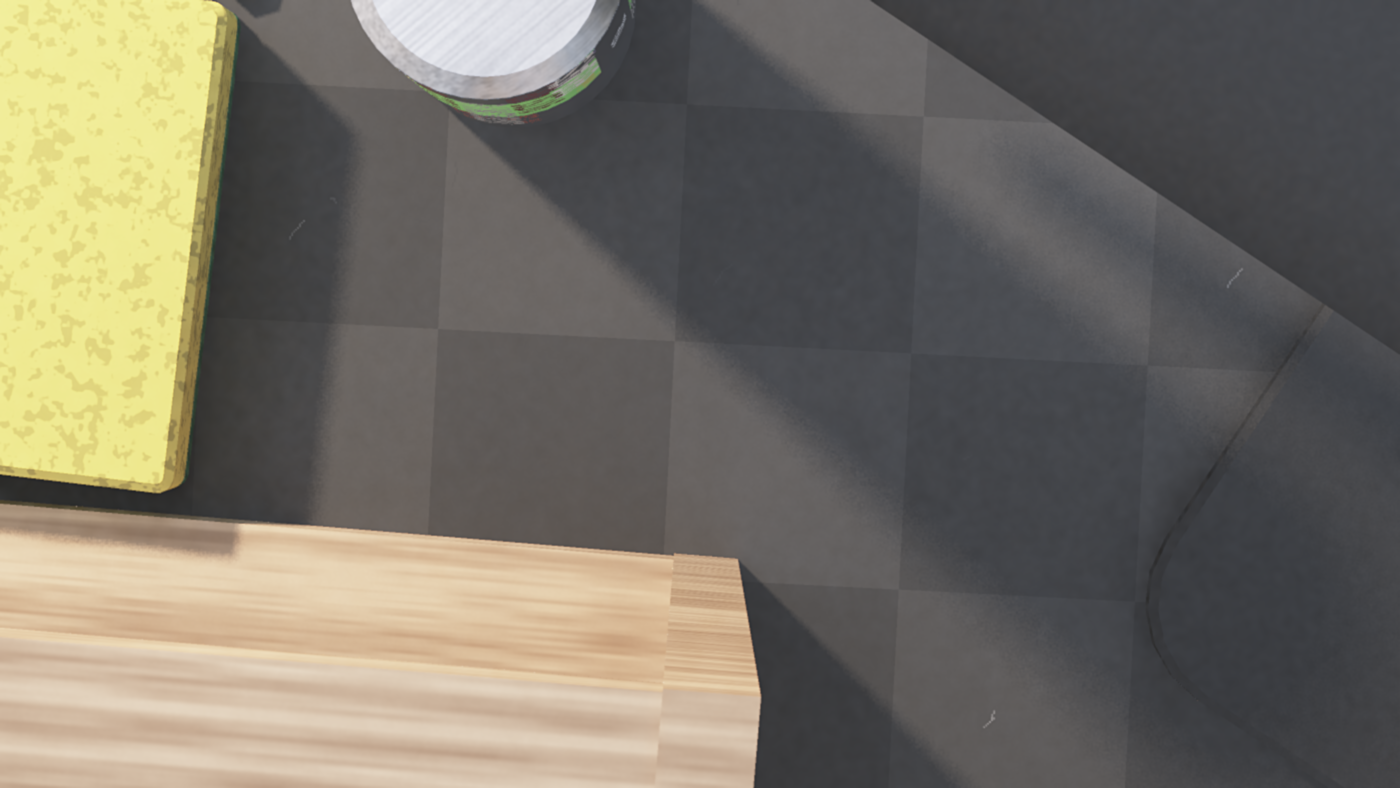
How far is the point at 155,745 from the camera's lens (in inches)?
23.17

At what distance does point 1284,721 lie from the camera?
2.938 feet

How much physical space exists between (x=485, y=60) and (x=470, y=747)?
0.696ft

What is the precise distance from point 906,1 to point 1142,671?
0.20 metres

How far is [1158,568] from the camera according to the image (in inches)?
35.27

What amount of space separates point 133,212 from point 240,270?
0.04 m

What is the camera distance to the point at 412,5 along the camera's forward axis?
0.77 metres

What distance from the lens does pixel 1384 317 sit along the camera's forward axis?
77.2cm

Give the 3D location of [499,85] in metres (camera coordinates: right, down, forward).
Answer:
(-0.038, -0.058, 0.770)

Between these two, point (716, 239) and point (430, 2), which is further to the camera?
point (716, 239)

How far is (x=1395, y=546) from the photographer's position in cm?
89.5

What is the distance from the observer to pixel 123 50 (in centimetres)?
87.2

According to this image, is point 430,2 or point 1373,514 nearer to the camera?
point 430,2

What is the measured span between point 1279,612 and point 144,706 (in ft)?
1.21

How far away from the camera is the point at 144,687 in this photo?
0.59 meters

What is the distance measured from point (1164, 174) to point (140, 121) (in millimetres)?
228

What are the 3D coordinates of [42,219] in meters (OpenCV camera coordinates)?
(-0.140, -0.037, 0.873)

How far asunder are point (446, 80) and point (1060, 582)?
0.21 meters

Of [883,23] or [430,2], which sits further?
[883,23]

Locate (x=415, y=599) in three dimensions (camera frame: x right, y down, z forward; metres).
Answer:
(-0.062, 0.045, 0.891)

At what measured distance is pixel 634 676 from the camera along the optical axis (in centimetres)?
89.1
